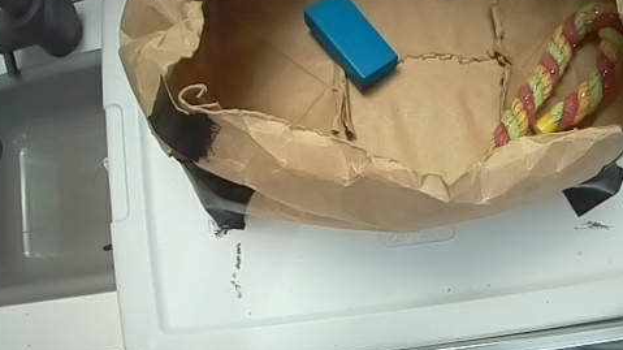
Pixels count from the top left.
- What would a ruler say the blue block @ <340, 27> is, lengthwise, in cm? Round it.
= 6
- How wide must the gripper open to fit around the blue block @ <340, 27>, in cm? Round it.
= 3
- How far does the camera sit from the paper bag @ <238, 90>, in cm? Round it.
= 29
